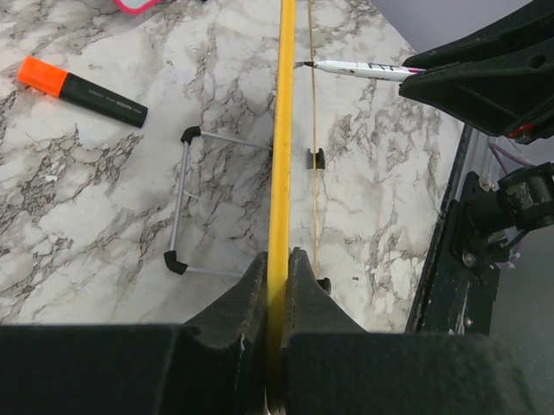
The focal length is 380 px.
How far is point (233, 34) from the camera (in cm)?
48.5
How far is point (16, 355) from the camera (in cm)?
3.3
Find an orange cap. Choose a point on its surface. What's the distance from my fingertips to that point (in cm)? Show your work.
Where the fingertips would meet: at (280, 259), depth ≈ 14.9 cm
Orange cap: at (39, 73), depth ≈ 32.1 cm
Ahead = object depth − fingertip depth = 32.1 − 14.9 = 17.2 cm
Right of the fingertips ≈ -21.8 cm
Down from the fingertips ≈ -13.9 cm
Straight-line distance = √(ahead² + right² + down²) = √(17.2² + (-21.8)² + (-13.9)²) = 31.1 cm
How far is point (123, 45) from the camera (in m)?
0.393
